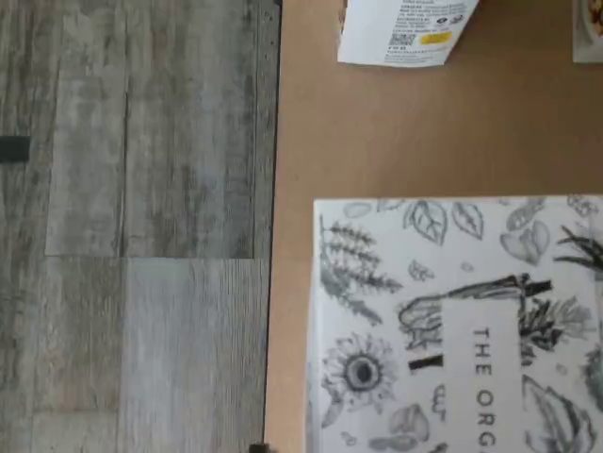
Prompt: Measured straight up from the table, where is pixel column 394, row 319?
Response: 0.185 m

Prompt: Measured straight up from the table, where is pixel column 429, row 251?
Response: 0.185 m

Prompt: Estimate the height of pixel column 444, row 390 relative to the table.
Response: 0.187 m

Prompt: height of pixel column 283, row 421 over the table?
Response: 0.000 m

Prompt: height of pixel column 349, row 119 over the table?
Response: 0.000 m

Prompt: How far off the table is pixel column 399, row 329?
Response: 0.185 m

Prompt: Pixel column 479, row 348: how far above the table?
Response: 0.187 m

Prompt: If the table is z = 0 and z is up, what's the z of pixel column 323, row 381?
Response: 0.183 m

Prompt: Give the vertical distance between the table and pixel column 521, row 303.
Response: 0.187 m

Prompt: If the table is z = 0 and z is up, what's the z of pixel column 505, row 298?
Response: 0.186 m

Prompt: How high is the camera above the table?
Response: 0.298 m

